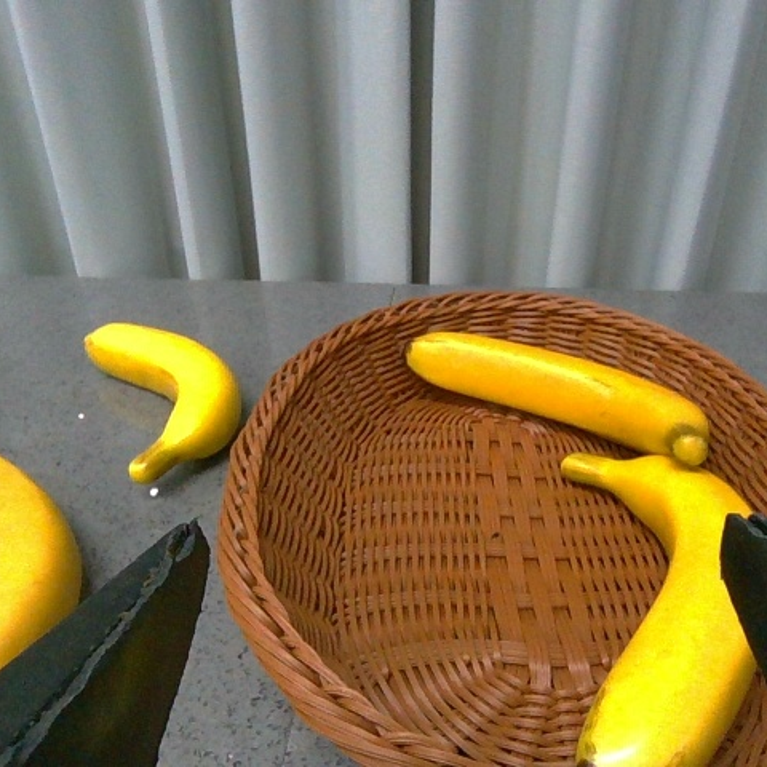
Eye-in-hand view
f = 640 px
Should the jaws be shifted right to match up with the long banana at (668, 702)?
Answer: Yes.
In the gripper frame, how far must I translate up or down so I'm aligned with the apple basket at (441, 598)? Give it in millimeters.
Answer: Move the gripper 145 millimeters down.
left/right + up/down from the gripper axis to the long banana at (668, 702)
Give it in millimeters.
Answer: It's 73 millimeters right and 103 millimeters down.
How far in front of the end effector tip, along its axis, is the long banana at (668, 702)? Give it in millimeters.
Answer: 40 millimeters more.
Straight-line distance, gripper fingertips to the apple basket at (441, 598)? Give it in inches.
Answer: Roughly 7.3 inches.
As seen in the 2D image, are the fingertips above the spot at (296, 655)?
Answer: Yes.
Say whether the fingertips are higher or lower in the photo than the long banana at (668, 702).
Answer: The fingertips are higher in the photo.
